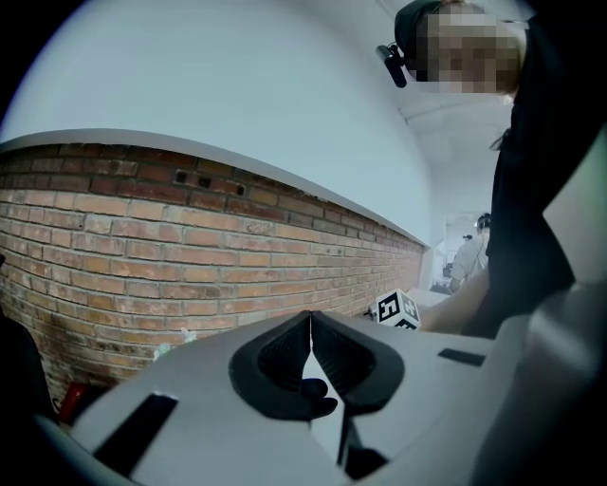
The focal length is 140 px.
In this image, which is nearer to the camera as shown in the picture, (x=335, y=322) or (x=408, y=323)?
(x=335, y=322)

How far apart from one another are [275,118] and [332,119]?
291 mm

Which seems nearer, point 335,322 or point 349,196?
point 335,322

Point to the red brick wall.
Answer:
(142, 255)

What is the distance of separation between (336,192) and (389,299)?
1.351ft

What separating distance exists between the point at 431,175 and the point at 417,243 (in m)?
1.711

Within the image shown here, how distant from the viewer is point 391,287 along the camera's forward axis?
1292 mm

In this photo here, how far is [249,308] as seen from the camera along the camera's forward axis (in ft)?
1.610

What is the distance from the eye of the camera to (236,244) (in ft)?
1.506

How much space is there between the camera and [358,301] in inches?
36.33

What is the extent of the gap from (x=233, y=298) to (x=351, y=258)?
26.06 inches

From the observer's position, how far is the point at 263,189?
50.0cm

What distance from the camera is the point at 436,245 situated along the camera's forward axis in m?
2.192

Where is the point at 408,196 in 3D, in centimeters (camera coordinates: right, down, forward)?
(94.6, -41.4, 110.5)

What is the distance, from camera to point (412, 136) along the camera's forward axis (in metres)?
1.387

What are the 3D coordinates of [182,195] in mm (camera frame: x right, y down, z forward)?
(-369, -141, 346)

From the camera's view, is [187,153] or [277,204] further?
[277,204]

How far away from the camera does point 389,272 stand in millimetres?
1224
